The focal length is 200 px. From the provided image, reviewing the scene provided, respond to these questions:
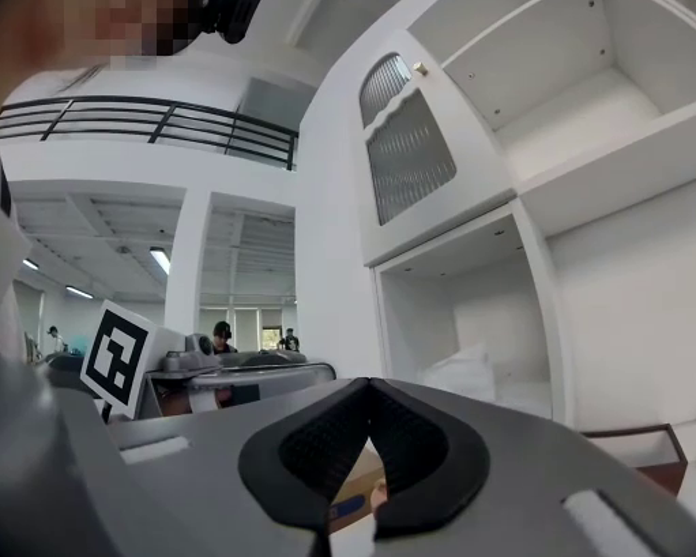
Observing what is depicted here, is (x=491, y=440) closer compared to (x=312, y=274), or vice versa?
(x=491, y=440)

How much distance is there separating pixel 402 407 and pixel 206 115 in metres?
3.26

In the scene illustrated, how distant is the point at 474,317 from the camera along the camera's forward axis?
0.45 m

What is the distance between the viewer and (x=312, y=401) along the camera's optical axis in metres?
0.08

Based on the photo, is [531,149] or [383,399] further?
[531,149]

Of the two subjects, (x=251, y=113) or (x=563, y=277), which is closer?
(x=563, y=277)

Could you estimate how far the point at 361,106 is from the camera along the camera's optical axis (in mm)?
492

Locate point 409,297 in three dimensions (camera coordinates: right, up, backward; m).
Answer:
(0.131, -0.042, -0.428)

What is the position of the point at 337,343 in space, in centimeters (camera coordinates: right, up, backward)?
(-6.0, -34.4, -106.5)

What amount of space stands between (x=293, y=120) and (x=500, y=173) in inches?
167.22

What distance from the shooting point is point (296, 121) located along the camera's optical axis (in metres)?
3.21

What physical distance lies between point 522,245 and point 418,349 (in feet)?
0.96

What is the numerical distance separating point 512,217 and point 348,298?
2.728 ft

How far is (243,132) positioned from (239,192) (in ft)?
3.90

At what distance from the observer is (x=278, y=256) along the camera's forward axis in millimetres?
3258

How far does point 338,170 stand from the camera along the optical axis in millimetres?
1155

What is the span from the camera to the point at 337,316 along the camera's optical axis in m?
1.08

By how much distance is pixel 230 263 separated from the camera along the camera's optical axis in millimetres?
3154

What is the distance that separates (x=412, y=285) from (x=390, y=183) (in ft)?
0.73

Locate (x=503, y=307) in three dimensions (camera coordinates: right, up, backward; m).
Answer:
(0.349, -0.069, -0.389)

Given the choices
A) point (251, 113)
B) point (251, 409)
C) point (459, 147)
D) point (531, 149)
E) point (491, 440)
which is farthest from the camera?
point (251, 113)

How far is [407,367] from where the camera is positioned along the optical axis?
377 millimetres

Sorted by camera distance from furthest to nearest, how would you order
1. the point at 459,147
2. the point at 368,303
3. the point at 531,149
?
1. the point at 368,303
2. the point at 531,149
3. the point at 459,147
